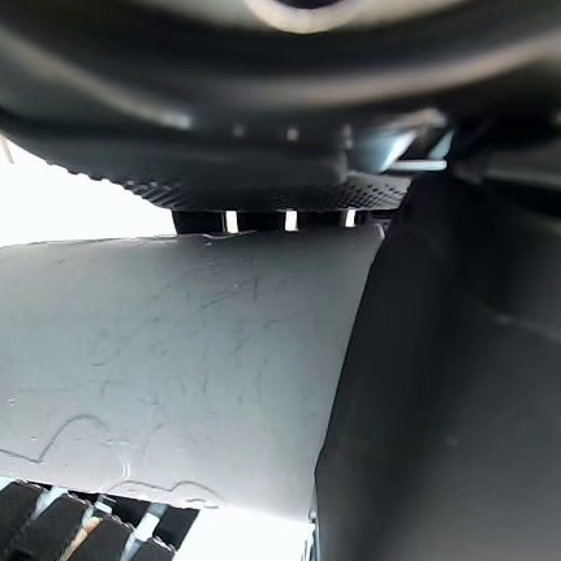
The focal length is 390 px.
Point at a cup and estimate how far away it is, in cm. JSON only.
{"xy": [152, 367], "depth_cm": 7.8}
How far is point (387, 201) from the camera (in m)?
0.076
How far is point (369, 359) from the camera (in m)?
0.057
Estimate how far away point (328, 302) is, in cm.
7.1
